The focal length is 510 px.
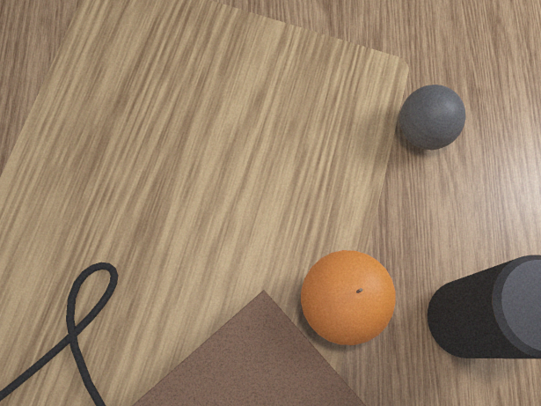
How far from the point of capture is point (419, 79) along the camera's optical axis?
49.2 cm

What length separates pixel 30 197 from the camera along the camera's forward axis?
0.43 meters

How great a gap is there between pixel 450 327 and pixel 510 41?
0.31 metres

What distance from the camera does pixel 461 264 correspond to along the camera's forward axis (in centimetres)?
44.0

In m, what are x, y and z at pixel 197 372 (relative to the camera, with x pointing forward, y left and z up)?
(0.375, 0.054, -0.127)

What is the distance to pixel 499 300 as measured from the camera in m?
0.31

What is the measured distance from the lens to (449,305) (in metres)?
0.38

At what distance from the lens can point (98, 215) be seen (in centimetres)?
43.1

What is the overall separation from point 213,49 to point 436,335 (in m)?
0.33

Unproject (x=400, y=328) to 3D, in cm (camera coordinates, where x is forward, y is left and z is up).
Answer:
(42.0, -11.0, -10.6)

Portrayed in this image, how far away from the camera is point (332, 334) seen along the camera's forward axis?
366mm

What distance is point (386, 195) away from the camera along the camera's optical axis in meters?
0.45

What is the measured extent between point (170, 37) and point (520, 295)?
1.223ft

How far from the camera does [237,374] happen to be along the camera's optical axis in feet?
1.23

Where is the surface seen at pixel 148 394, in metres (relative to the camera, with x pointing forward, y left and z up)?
(0.368, 0.089, -0.140)
